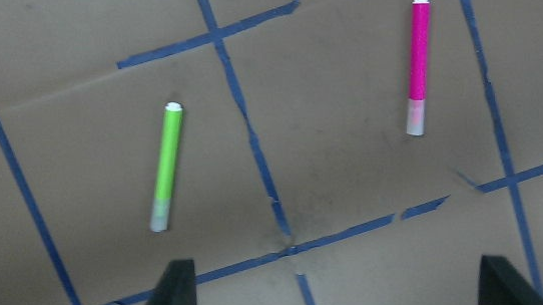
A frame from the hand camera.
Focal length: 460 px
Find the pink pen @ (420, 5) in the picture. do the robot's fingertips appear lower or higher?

lower

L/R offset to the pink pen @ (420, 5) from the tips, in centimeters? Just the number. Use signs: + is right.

10.0

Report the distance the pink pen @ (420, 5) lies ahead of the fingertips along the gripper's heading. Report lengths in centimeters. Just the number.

28.8

